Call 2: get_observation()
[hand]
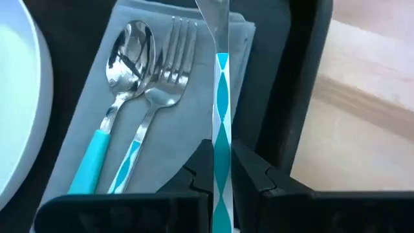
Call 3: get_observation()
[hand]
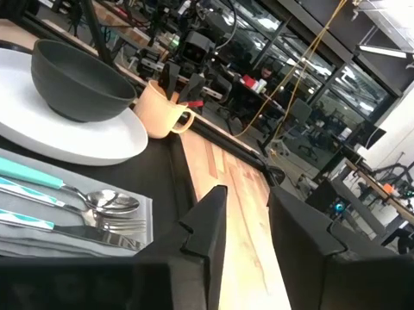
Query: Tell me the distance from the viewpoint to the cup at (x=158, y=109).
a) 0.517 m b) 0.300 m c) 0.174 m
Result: a
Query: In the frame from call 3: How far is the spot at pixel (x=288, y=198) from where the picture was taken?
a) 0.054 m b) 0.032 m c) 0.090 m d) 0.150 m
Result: c
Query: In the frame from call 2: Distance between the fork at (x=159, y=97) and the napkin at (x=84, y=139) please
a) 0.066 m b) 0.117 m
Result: a
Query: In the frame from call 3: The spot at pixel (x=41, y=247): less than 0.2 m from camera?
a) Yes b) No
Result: b
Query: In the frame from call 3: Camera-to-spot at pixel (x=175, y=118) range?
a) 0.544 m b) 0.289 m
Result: a
